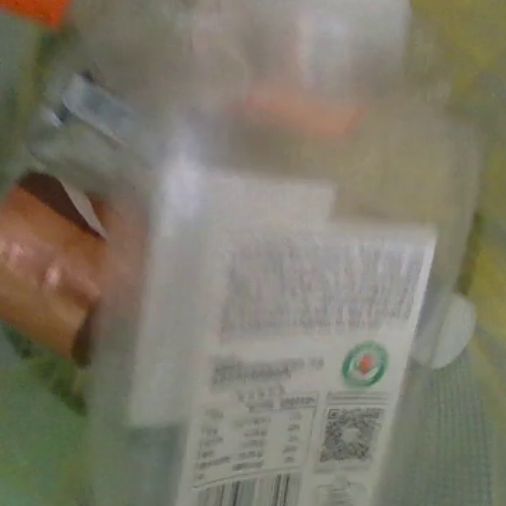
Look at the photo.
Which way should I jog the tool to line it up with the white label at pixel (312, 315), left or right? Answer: Right, that's it.
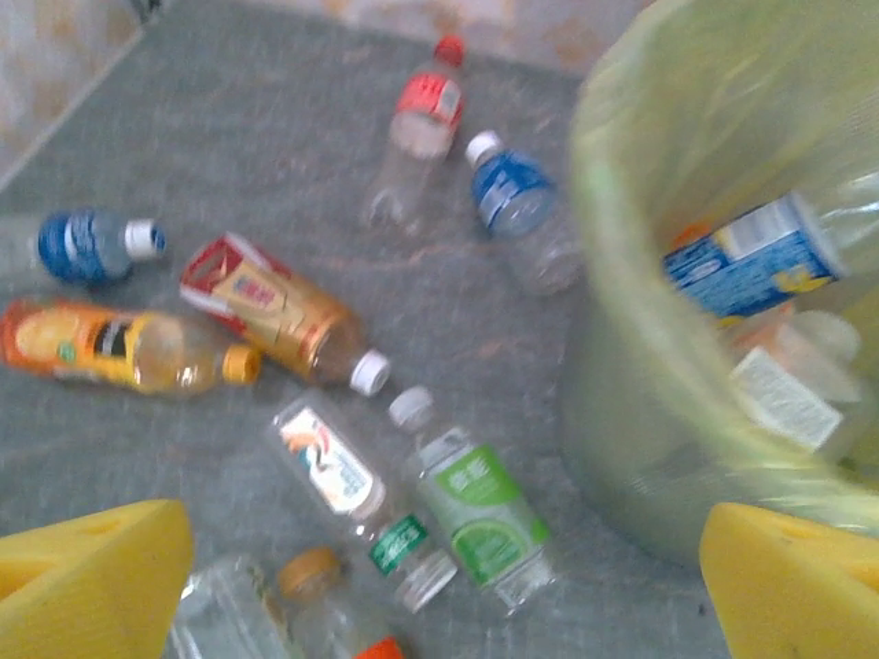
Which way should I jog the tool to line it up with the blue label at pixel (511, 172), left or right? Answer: Right, that's it.
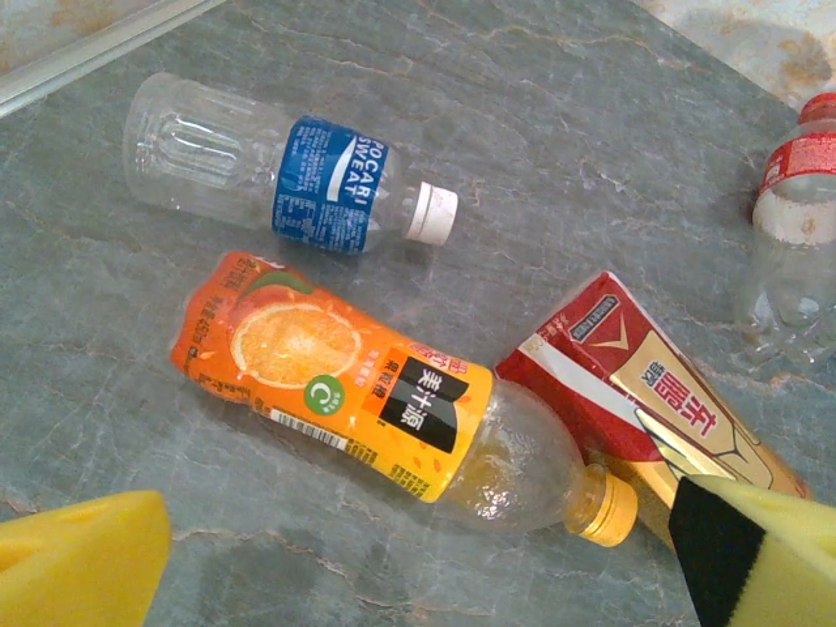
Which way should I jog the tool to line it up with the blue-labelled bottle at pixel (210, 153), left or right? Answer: Left, that's it.
